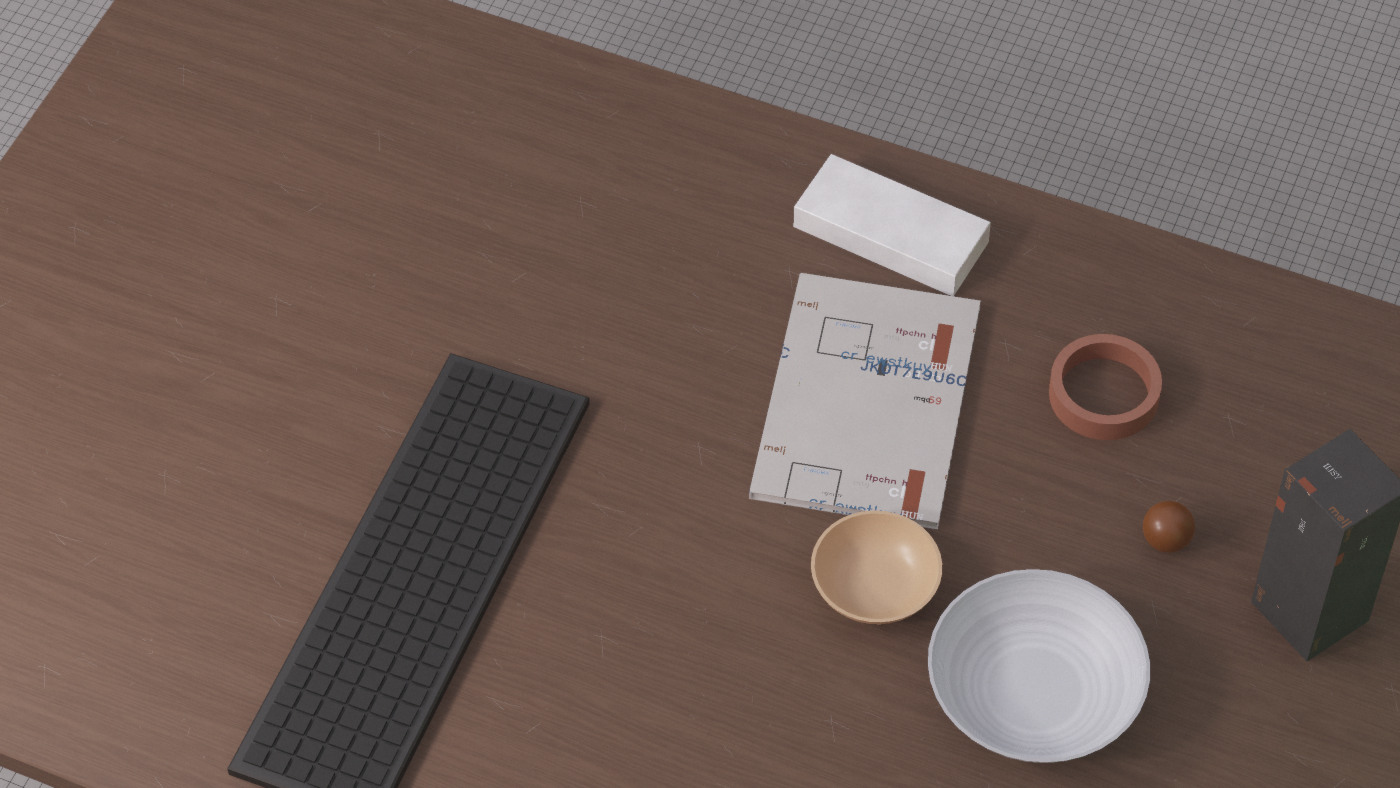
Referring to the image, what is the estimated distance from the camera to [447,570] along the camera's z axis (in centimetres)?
261.8

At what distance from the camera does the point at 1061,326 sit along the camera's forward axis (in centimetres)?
277.5

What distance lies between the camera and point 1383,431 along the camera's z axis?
2.708 metres

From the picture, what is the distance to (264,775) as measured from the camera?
2.515 metres

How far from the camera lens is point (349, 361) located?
2.761 meters

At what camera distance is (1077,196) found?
380.8cm

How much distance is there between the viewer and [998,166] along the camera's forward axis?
3.836m

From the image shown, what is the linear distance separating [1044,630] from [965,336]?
29.8 cm

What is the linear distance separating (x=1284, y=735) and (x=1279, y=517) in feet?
0.597

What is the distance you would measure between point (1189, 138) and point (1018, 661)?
142.3 centimetres

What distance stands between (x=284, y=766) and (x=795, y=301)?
0.616m

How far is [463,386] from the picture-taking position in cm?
272.8

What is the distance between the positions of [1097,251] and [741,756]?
596mm

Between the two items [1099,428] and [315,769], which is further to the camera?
[1099,428]

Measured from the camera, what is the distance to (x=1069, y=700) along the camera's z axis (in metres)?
2.557

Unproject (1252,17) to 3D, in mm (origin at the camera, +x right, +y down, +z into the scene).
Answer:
(689, -469, 3968)

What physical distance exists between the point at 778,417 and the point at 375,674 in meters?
0.414

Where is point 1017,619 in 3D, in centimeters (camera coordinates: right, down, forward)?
(25.8, 18.4, 259.1)

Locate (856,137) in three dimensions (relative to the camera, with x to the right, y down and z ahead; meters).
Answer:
(0.143, -0.234, 2.899)
